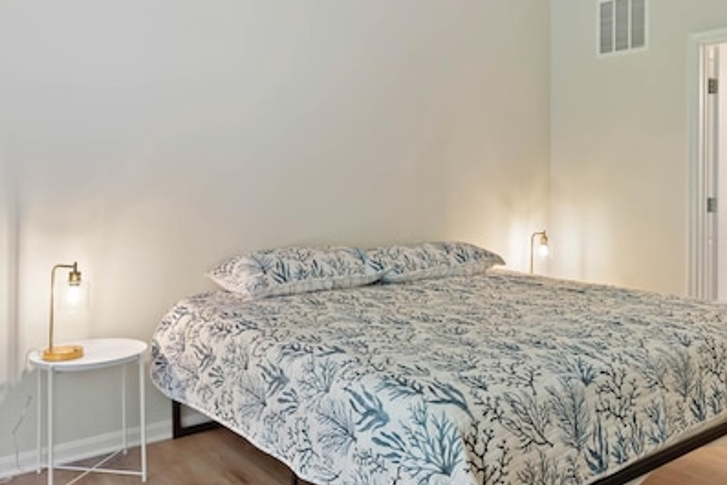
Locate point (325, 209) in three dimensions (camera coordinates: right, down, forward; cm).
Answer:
(-20, -18, 358)

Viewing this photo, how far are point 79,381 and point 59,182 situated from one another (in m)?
0.84

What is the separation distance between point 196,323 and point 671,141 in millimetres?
2881

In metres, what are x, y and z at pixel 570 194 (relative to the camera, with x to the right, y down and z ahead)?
(1.39, -0.32, 4.52)

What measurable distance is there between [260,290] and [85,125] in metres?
1.00

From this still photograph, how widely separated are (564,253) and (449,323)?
94.7 inches

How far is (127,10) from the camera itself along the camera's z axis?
2.95m

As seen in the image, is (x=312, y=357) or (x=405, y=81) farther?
(x=405, y=81)

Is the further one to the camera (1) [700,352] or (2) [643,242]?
(2) [643,242]

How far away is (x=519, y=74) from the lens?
173 inches

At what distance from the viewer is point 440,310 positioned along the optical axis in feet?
8.82

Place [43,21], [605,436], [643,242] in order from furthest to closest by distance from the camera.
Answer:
[643,242]
[43,21]
[605,436]

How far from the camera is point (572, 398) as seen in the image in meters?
1.81

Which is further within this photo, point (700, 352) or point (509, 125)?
point (509, 125)

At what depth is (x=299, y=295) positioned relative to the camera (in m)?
3.00

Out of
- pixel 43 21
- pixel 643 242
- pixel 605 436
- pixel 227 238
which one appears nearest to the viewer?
pixel 605 436

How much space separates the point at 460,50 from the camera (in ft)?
13.4

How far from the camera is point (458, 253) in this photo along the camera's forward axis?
3633 mm

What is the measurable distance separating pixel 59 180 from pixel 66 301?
0.50 metres

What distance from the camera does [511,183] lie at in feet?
14.5

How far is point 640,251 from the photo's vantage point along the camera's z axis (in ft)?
13.6

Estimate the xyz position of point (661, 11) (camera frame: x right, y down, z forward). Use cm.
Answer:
(177, -137, 389)

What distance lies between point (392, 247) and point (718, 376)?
1.68 m
